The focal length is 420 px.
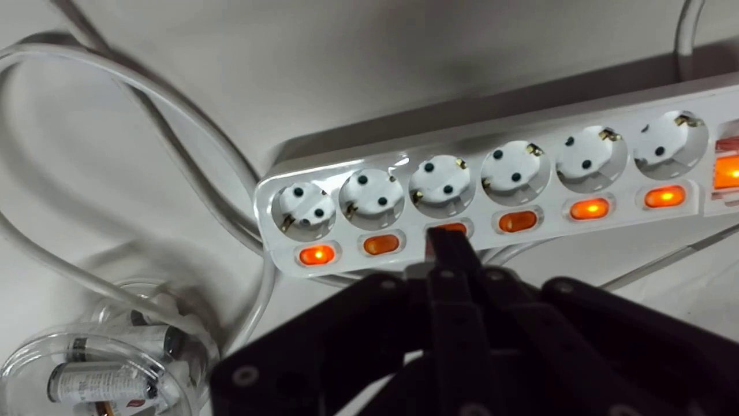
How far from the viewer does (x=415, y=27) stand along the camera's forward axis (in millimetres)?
257

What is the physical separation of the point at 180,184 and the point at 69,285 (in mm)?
122

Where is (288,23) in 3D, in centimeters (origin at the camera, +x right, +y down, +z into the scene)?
(-5.0, -11.2, 25.5)

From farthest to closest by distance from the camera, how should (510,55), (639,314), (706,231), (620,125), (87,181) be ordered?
(706,231) → (87,181) → (510,55) → (620,125) → (639,314)

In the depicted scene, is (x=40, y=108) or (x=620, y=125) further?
(x=40, y=108)

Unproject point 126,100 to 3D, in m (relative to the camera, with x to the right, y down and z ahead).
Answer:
(-0.155, -0.069, 0.268)

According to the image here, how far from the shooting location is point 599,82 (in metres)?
0.270

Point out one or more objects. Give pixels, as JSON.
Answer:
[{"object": "clear plastic container", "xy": [104, 346]}]

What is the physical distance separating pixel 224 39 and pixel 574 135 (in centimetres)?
21.7

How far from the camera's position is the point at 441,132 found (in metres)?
0.258

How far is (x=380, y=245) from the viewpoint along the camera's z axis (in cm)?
26.5

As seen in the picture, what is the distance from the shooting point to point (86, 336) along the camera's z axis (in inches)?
10.92

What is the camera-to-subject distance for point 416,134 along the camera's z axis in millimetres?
264

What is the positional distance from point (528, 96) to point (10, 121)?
332mm

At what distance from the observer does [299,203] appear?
0.270 meters

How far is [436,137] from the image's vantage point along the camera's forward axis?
24.9 cm

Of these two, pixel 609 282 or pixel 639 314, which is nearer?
pixel 639 314
